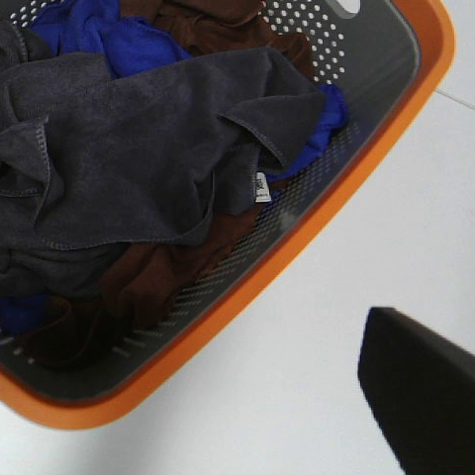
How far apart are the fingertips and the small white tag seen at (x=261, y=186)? about 29.9 centimetres
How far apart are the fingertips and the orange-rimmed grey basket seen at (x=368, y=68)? about 35.5 centimetres
